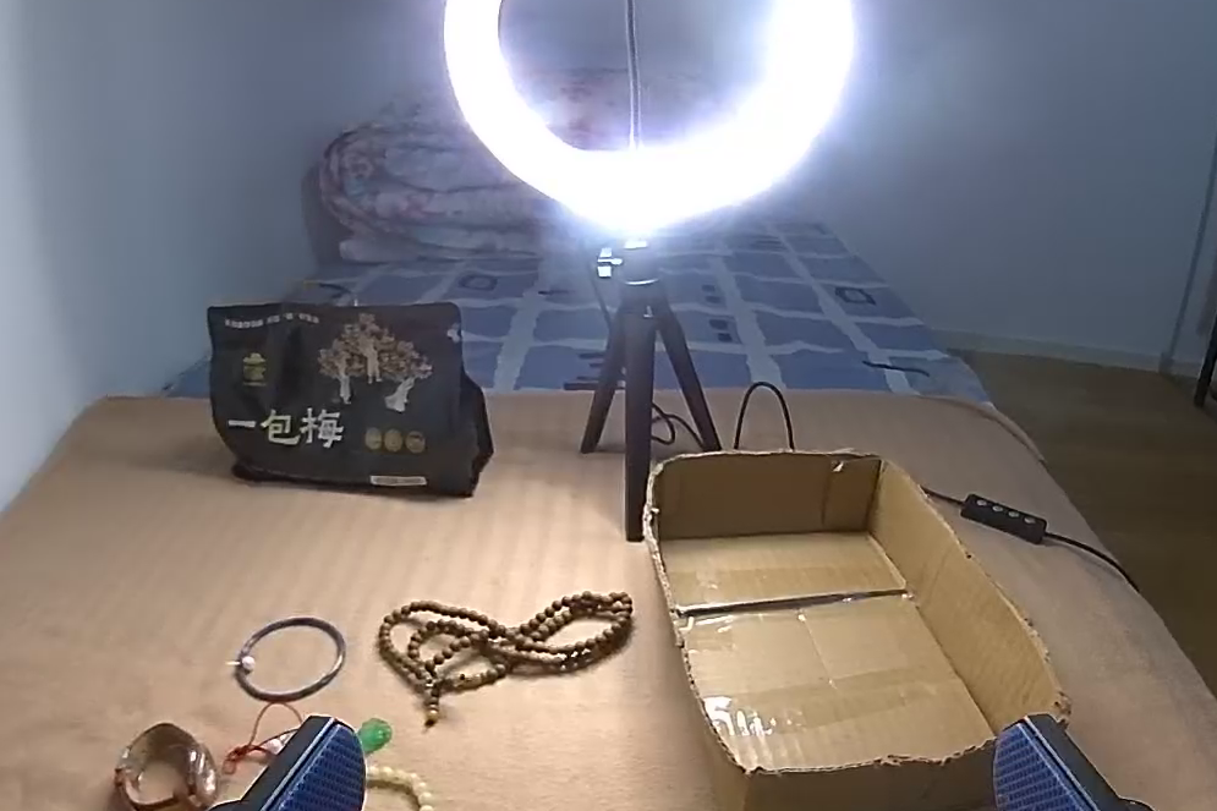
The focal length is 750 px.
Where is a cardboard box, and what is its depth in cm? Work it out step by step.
Location: (854, 658)
Opposite edges: (686, 668), (997, 586)
Apparent size = √((997 − 686)² + (668 − 586)²) = 322 px
True size ≈ 18.0 cm
Depth = focal length × true size / apparent size = 750 × 18.0 / 322 = 41.9 cm
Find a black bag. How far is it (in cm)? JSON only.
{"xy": [324, 393], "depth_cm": 53.3}
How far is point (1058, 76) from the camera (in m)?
1.459
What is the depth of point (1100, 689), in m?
0.402
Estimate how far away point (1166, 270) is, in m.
1.723
